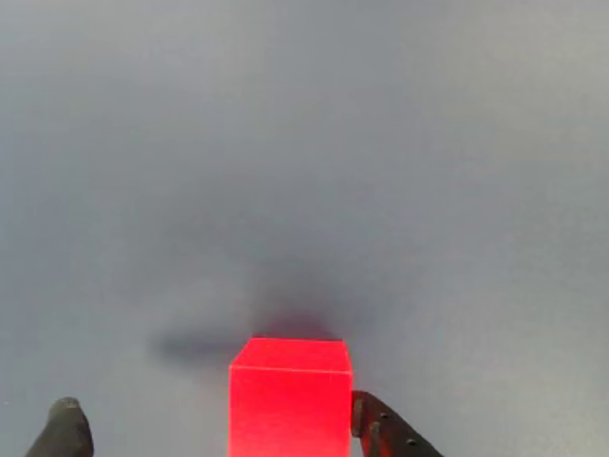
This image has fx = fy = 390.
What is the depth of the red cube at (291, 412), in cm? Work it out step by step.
Real size ≈ 3.6 cm
Opposite edges: (229, 411), (351, 414)
Size in the image = √((351 − 229)² + (414 − 411)²) = 122 px
Distance from the camera = focal length × real size / size in the image = 390 × 3.6 / 122 = 11.5 cm
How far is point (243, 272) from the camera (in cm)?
15.0
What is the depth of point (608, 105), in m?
0.14
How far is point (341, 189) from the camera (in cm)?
14.7
